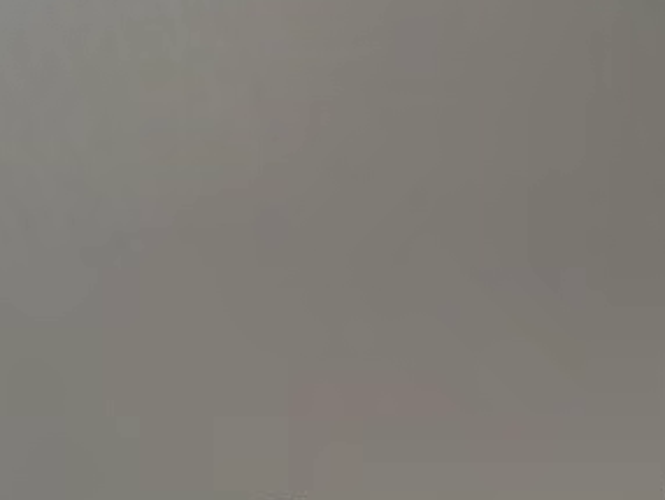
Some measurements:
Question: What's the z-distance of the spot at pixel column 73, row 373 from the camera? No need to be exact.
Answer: 31 cm

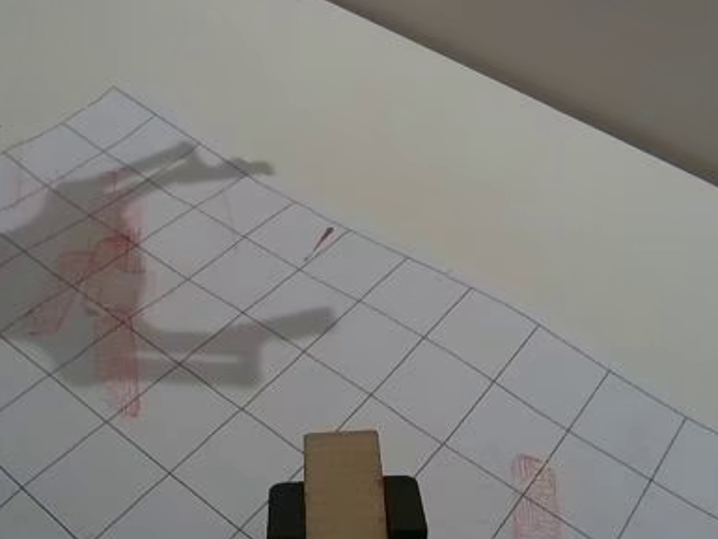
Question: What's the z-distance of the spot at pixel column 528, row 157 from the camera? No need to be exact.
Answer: 29 cm

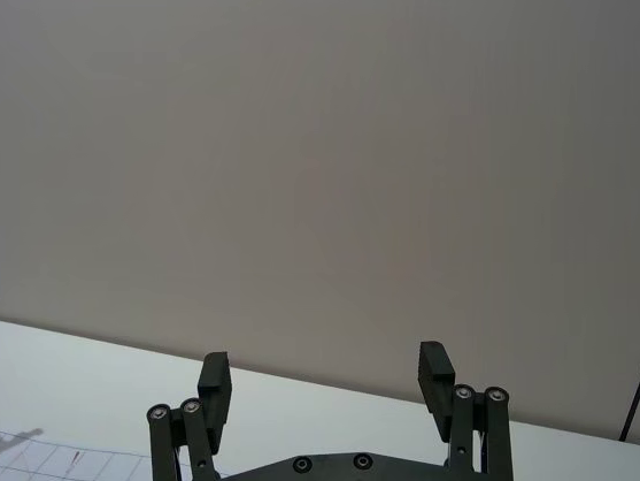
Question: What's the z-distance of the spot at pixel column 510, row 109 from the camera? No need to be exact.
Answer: 34 cm

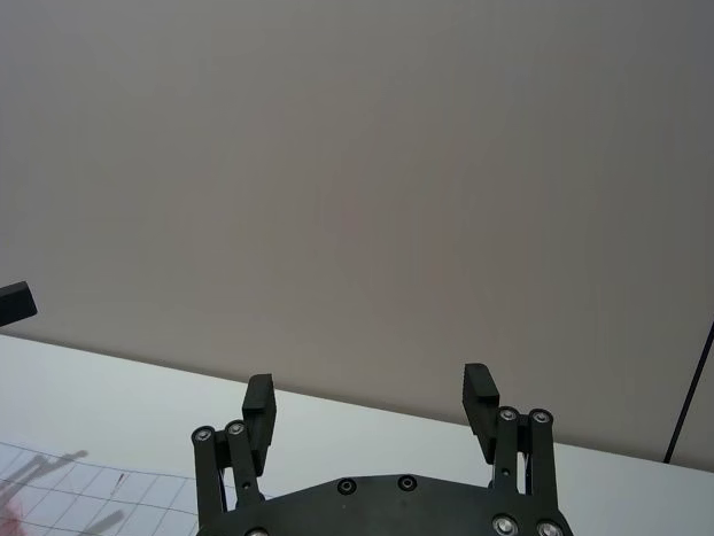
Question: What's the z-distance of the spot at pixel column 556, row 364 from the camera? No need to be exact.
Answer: 41 cm

